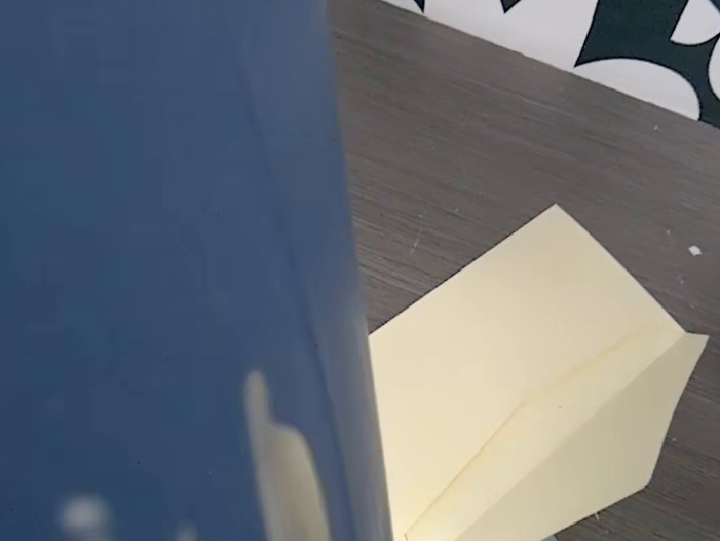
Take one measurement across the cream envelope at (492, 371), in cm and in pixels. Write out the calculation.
True span ≈ 14.8 cm
Opposite edges: (435, 289), (591, 513)
Span in the image = √((591 - 435)² + (513 - 289)²) = 273 px
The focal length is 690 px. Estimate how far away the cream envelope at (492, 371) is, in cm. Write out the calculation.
Distance from the camera = focal length · true span / span in the image = 690 · 14.8 / 273 = 37.4 cm
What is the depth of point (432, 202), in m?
0.438
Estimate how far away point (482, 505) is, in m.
0.351
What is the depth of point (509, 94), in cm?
48.5
